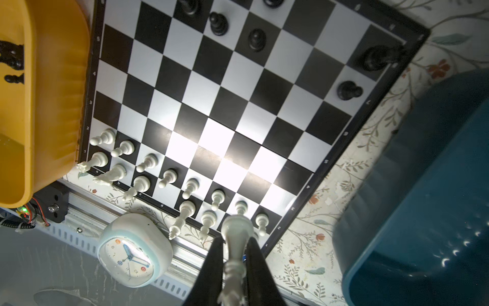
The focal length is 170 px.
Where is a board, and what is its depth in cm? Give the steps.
Location: (219, 111)
Opposite edges: (86, 105), (357, 131)
Size in pixels = √((357 − 86)² + (131 − 105)²) = 272 px
True size ≈ 29.5 cm
Depth = focal length × true size / size in pixels = 170 × 29.5 / 272 = 18.4 cm
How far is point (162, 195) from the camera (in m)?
0.22
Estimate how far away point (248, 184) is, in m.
0.20
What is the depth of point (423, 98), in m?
0.16
